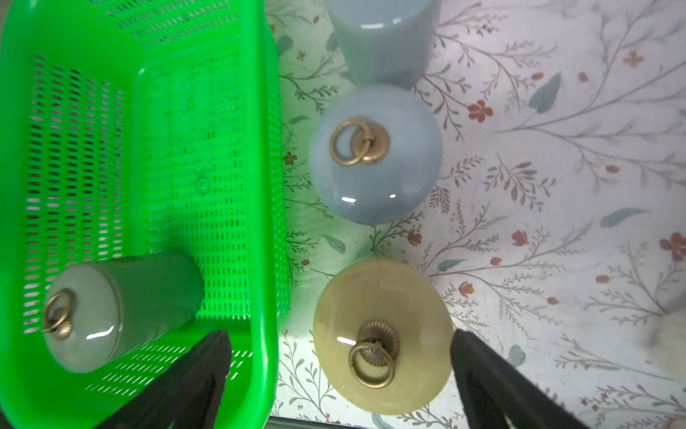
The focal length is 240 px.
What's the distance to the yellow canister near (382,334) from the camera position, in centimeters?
Somewhere near 12.2 cm.
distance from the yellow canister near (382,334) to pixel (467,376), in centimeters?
Close to 4.2 cm.
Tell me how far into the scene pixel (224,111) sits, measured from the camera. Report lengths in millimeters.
That's 272 mm.
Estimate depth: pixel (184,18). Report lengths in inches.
It's about 9.8 in away.
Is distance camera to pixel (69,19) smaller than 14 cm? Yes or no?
no
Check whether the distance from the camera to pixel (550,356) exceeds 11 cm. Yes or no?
yes
